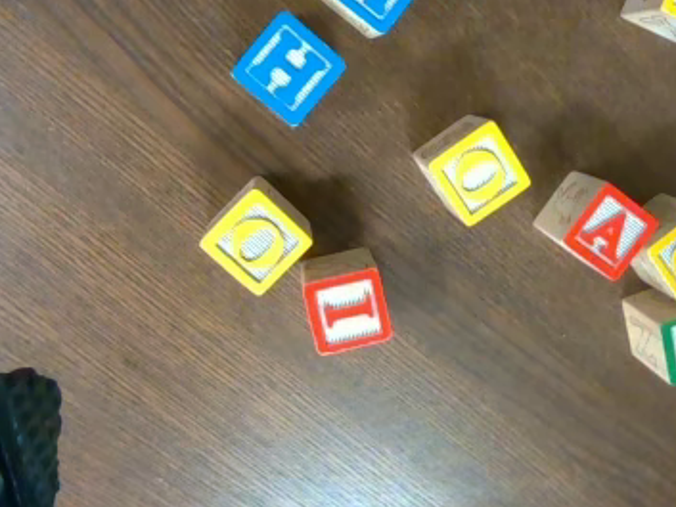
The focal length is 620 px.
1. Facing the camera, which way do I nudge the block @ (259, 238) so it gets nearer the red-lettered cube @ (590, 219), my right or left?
left
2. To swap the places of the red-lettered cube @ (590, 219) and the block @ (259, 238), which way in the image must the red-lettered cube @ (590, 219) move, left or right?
left
